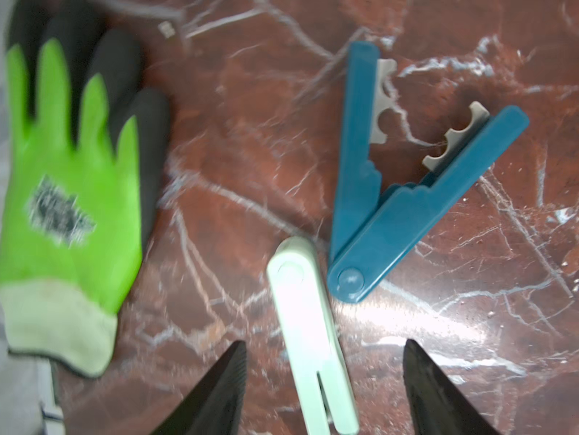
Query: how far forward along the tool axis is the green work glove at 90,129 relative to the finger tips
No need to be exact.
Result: 9 cm forward.
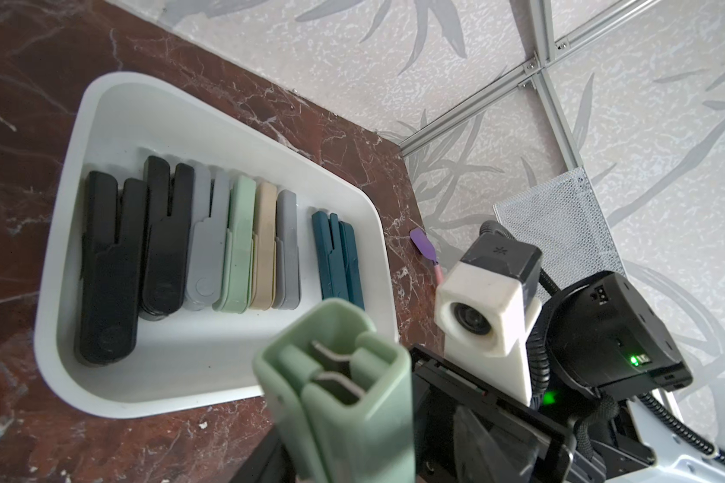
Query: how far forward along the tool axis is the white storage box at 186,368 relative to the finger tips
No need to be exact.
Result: 13 cm forward.
